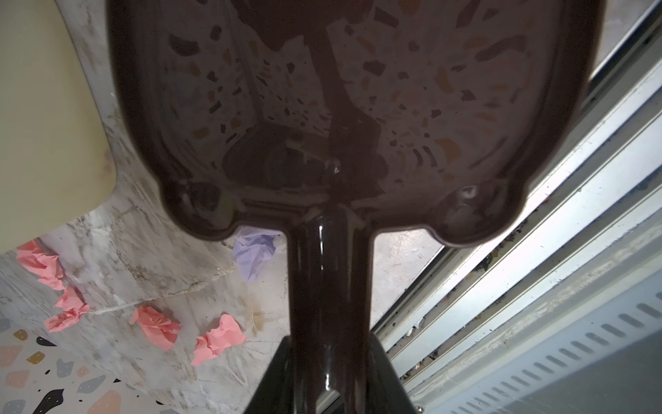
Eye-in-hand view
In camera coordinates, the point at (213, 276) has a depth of 239 mm.
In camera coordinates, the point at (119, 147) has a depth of 195 mm.
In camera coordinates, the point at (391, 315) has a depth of 209 mm.
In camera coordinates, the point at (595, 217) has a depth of 135 mm.
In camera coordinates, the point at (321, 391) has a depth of 68 mm.
